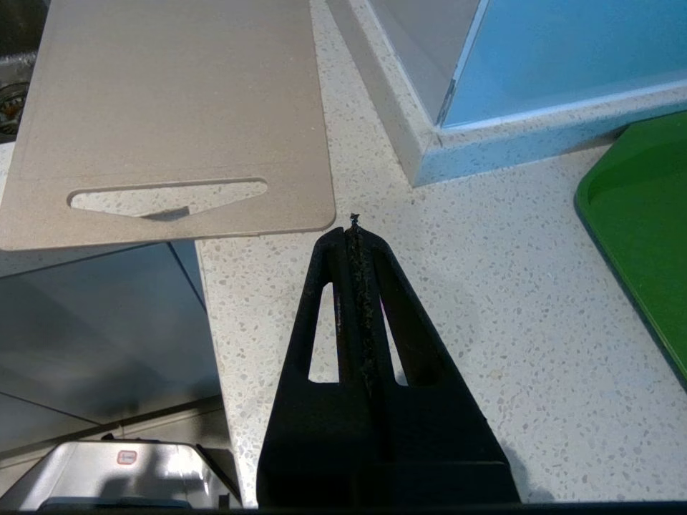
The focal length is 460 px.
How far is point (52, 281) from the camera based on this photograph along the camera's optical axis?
0.393 meters

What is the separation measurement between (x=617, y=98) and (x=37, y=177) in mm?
455

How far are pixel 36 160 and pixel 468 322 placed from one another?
35.4cm

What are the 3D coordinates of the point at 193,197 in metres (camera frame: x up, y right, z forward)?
(0.047, -0.117, 0.347)

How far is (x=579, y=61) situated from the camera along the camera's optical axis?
318mm

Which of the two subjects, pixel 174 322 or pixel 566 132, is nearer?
pixel 566 132

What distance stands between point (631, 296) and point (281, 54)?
0.346 metres

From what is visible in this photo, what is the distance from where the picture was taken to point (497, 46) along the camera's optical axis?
279 mm

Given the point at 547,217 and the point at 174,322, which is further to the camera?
the point at 174,322

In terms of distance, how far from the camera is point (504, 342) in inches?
12.43

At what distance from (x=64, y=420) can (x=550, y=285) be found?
93.8cm

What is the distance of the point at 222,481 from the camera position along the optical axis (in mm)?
818

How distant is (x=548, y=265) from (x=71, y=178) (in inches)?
14.56

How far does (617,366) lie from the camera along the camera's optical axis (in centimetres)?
31.6

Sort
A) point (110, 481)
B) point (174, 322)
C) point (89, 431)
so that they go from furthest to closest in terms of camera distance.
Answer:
point (89, 431) → point (110, 481) → point (174, 322)

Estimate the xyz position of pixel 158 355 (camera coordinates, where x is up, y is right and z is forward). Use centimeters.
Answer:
(-14.8, -28.1, 67.0)

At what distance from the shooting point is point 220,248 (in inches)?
12.99

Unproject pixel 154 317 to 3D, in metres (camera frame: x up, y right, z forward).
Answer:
(-0.074, -0.230, 0.539)

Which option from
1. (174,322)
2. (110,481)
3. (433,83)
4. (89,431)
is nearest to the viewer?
(433,83)

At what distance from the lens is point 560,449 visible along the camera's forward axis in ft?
0.939

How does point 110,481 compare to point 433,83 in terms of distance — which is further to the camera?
point 110,481

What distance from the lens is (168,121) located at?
0.374 m

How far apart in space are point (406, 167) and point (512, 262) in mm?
107
